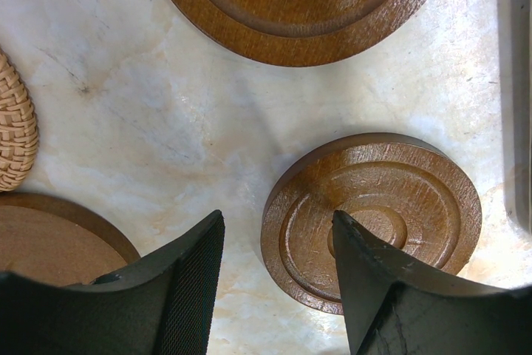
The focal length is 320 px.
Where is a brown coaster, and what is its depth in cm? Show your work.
Location: (377, 175)
Opposite edges: (262, 253), (470, 181)
Size in the image = sqrt((470 - 262)^2 + (253 - 181)^2) = 220 px
Physical size: about 10.5 cm
Distance from the camera = focal length * physical size / size in the image = 320 * 10.5 / 220 = 15.3 cm
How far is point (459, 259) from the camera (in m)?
0.17
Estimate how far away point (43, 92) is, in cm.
13.6
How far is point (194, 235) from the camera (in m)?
0.11
